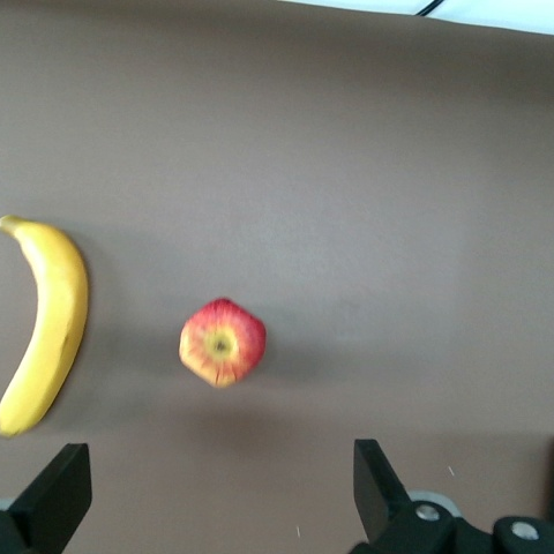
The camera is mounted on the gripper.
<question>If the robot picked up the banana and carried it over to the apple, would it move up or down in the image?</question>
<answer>down</answer>
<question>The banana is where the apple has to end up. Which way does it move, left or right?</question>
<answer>left</answer>
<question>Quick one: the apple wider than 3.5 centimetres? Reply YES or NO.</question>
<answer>YES</answer>
